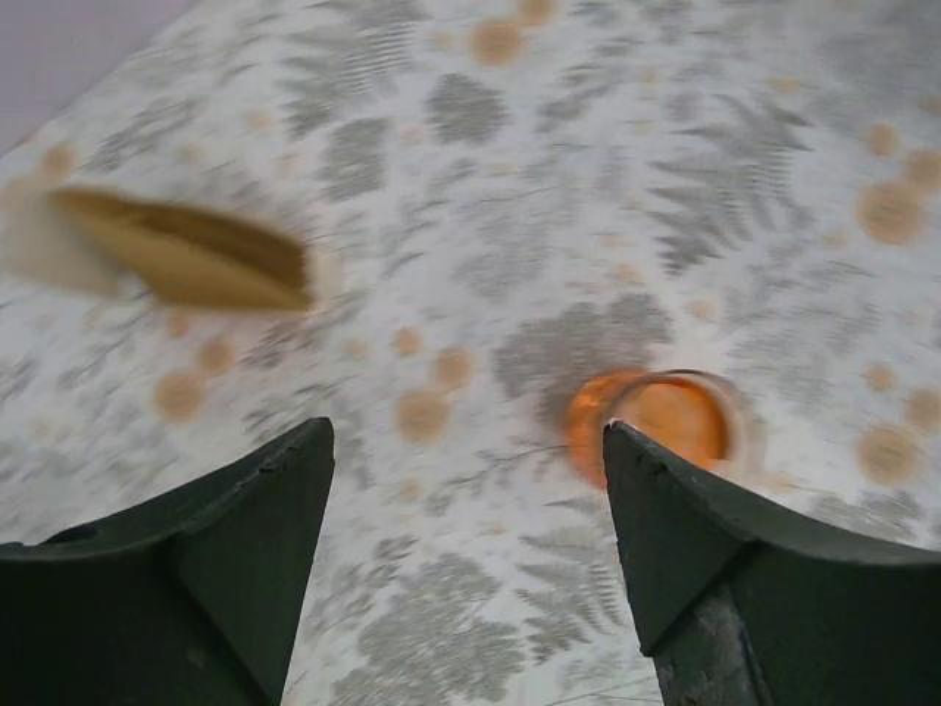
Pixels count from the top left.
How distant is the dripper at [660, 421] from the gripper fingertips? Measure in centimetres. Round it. 29 centimetres
